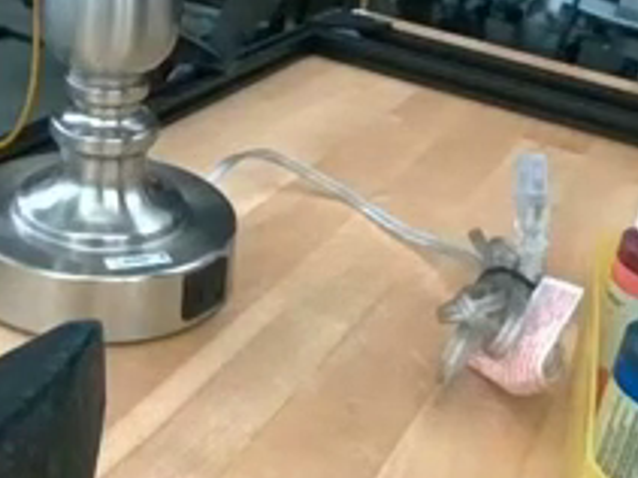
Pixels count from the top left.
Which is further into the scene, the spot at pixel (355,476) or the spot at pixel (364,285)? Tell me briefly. The spot at pixel (364,285) sits farther back.
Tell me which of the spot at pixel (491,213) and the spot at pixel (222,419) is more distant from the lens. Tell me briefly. The spot at pixel (491,213) is the more distant one.
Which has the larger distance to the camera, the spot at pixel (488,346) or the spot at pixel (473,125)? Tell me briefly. Farther: the spot at pixel (473,125)
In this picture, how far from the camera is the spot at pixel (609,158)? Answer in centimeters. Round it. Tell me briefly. Roughly 71 centimeters.
